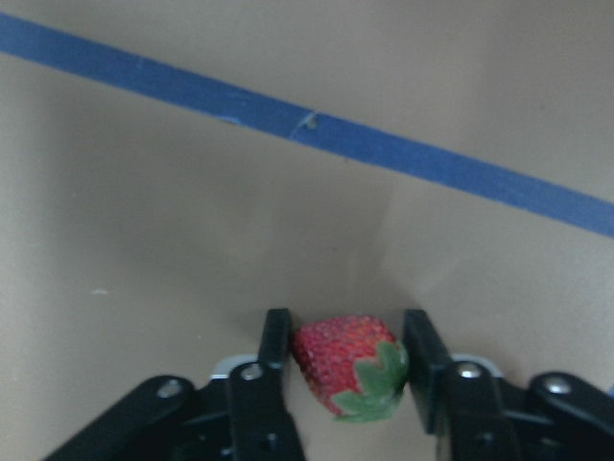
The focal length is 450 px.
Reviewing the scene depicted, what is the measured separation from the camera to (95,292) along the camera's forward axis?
0.147 meters

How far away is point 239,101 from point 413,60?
4.7 cm

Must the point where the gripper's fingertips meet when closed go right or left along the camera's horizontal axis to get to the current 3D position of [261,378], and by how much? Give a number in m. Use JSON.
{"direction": "left", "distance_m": 0.024}

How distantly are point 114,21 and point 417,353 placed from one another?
4.75 inches

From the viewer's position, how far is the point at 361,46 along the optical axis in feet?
0.372

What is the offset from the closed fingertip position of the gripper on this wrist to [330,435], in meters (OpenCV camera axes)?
(-0.005, 0.041, 0.014)

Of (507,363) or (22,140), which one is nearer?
(22,140)

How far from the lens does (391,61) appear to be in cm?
11.5

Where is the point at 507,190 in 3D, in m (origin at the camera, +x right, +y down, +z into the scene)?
(0.055, -0.011, 0.129)

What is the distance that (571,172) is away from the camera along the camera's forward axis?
0.126 meters

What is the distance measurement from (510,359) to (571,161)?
0.071 meters

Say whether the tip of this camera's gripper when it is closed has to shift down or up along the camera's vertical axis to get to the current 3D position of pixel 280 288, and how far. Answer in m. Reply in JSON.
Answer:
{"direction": "up", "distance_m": 0.019}

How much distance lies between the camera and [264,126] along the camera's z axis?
122mm

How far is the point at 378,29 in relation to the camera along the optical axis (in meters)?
0.111

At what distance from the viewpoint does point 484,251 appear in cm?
13.7

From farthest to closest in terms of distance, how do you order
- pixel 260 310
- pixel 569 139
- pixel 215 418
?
pixel 260 310
pixel 569 139
pixel 215 418

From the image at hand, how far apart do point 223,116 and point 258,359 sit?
6.7cm

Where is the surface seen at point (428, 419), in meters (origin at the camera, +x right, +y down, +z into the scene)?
(0.030, 0.051, 0.119)

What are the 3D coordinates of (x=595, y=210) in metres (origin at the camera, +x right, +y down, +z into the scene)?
(0.082, -0.005, 0.131)

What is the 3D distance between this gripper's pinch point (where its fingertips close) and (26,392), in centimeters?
12.2

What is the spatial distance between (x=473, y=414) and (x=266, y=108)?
88 mm

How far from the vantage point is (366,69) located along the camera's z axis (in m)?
0.115

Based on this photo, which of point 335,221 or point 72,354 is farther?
point 72,354

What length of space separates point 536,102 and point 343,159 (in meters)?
0.053

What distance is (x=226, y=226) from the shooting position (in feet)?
0.444

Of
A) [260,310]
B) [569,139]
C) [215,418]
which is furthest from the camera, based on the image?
[260,310]

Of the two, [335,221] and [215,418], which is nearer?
[215,418]
